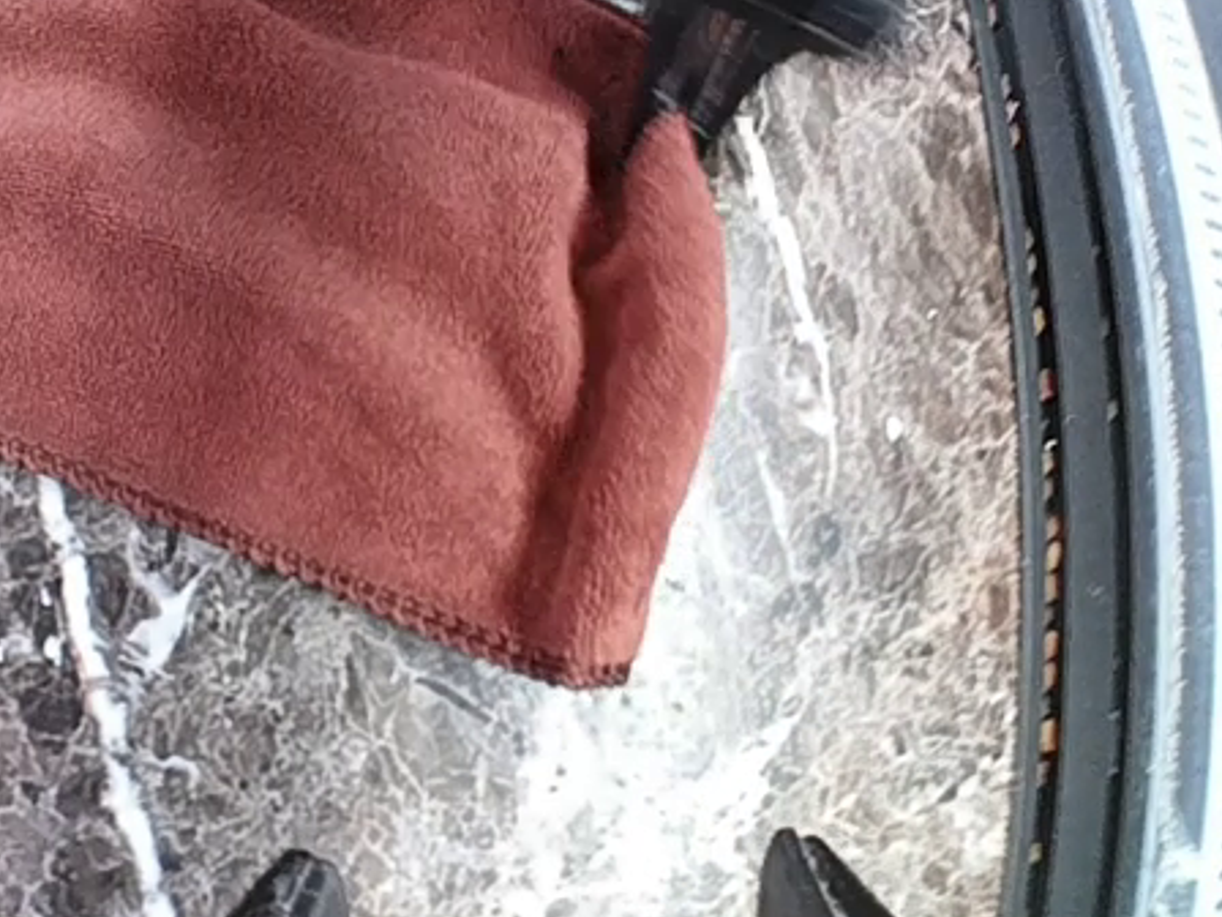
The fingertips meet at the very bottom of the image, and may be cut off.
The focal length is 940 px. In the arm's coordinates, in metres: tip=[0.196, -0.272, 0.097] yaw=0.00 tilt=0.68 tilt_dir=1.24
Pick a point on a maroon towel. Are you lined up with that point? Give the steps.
Maroon towel: pixel (124, 156)
Going straight down, the gripper lands at: (439, 763)
Offset right in the picture ~ -0.068 m
Offset up in the picture ~ 0.121 m
Picture right, in the arm's axes = (cos(yaw), sin(yaw)) = (cos(0.00), sin(0.00)) = (1.000, 0.000)
Picture up, in the arm's axes = (-sin(yaw), cos(yaw)) = (0.000, 1.000)
Move = offset right * picture right + offset up * picture up = -0.068 * (1.000, 0.000) + 0.121 * (0.000, 1.000) = (-0.068, 0.121) m
Target = tip + move = (0.196, -0.272) + (-0.068, 0.121) = (0.128, -0.151) m
Distance to move = sqrt((-0.068)**2 + 0.121**2) = 0.139 m
Lined up (within 0.02 m)? 0.139 >= 0.02, so no
